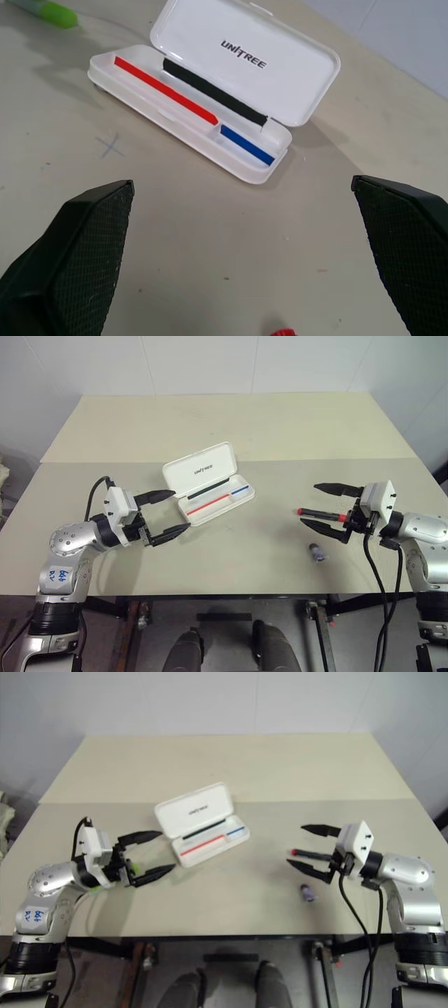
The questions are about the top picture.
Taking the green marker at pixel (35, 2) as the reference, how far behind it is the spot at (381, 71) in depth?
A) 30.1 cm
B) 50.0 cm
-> A
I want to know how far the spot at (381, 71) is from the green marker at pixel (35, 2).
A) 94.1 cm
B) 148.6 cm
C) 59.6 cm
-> C
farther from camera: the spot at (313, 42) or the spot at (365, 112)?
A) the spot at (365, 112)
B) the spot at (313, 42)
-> A
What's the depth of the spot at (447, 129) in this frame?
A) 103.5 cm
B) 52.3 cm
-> B
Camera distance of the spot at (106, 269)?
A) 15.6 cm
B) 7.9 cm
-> B
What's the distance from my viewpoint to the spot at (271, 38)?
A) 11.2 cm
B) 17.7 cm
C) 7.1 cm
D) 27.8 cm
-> D
